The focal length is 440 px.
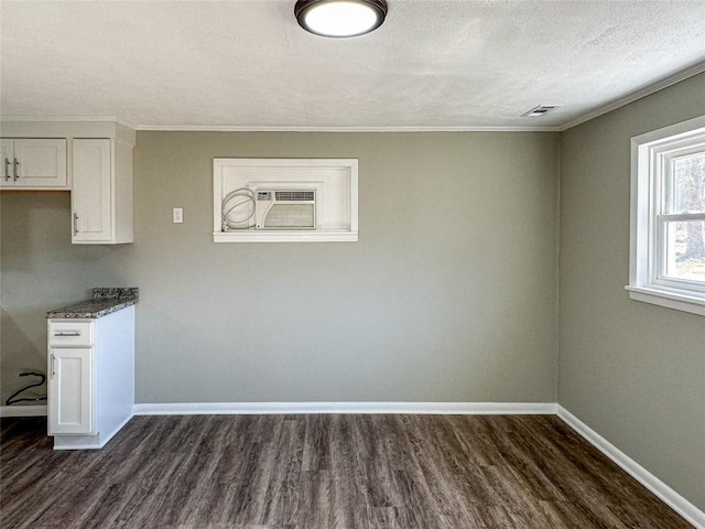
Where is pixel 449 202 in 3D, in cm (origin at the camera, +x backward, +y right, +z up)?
(-372, 81, 52)

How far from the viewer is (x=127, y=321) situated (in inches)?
140

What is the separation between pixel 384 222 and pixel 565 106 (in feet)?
5.07

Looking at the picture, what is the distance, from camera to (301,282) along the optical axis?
3.72 meters

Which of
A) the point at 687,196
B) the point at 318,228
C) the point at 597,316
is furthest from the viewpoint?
the point at 318,228

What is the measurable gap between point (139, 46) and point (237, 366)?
2.49m

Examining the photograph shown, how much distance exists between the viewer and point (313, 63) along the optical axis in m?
2.27

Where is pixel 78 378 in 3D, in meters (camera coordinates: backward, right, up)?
(-3.04, -1.87, -0.78)

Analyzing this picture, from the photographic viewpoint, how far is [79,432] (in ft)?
9.94

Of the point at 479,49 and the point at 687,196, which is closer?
the point at 479,49

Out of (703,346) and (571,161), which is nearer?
(703,346)

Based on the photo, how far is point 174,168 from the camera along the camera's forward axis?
12.0ft

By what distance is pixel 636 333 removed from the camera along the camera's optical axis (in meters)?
2.76

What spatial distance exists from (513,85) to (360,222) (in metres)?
1.57

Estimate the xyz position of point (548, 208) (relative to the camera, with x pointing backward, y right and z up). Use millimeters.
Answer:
(-3721, 1636, 465)

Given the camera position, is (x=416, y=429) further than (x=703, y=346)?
Yes

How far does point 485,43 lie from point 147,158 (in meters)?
2.80

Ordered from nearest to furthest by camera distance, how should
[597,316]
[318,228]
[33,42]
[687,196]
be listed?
[33,42] < [687,196] < [597,316] < [318,228]

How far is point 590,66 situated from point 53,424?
3961mm

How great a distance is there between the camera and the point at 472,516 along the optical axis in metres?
2.36

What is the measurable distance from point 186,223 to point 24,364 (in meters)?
1.78

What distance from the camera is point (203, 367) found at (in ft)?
12.2

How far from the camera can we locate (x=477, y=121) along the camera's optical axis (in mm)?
3484
